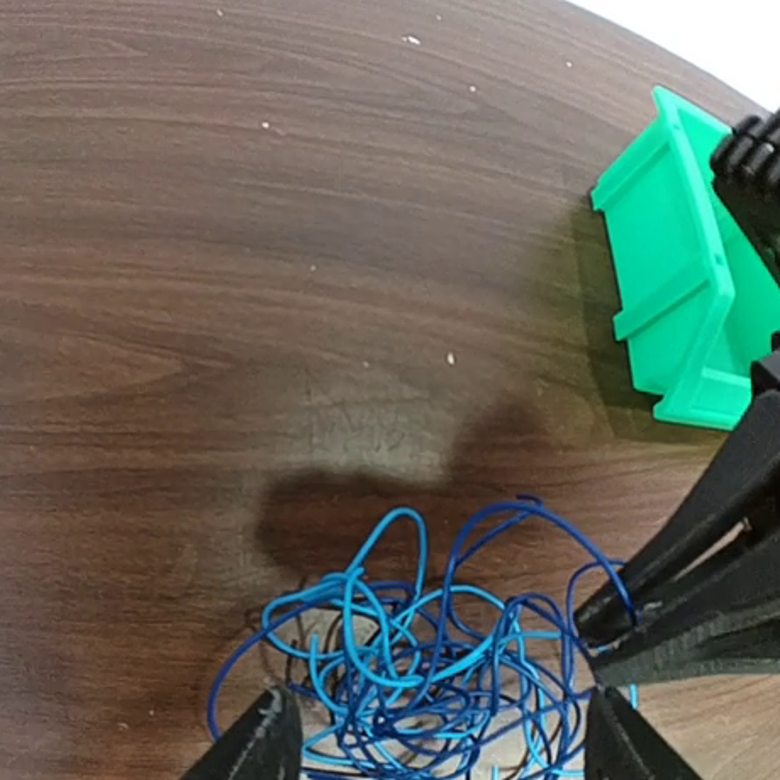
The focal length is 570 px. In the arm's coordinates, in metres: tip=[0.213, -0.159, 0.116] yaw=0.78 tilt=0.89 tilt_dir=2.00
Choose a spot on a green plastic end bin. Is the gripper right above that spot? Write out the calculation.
Green plastic end bin: at (702, 312)
Going straight down, the gripper lands at: (327, 680)
Gap right in the image ≈ 0.139 m
Gap up in the image ≈ 0.146 m
Image right, in the arm's axes = (cos(yaw), sin(yaw)) = (cos(0.78), sin(0.78)) = (0.711, 0.703)
Image up, in the arm's axes = (-sin(yaw), cos(yaw)) = (-0.703, 0.711)
Move = gap right × image right + gap up × image up = 0.139 × (0.711, 0.703) + 0.146 × (-0.703, 0.711) = (-0.004, 0.202) m
New position = tip + move = (0.213, -0.159) + (-0.004, 0.202) = (0.209, 0.043) m
Length of the move = √((-0.004)² + 0.202²) = 0.202 m
Lined up (within 0.02 m)? 0.202 ≥ 0.02, so no
